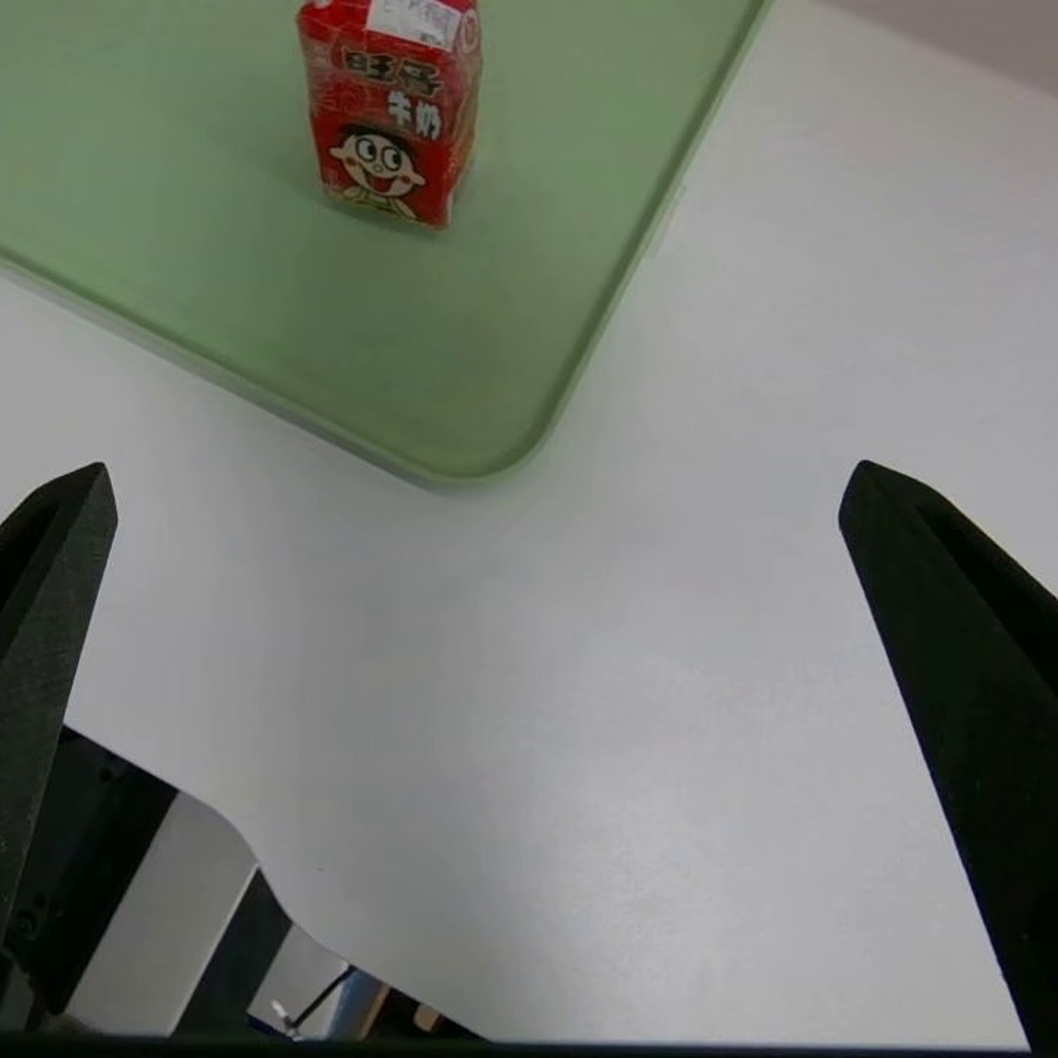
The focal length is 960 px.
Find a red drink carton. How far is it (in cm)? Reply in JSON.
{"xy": [394, 49], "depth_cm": 26.9}
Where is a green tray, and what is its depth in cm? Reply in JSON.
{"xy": [74, 130], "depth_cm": 37.0}
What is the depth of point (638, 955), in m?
0.333
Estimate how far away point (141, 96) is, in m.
0.368
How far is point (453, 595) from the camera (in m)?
0.347
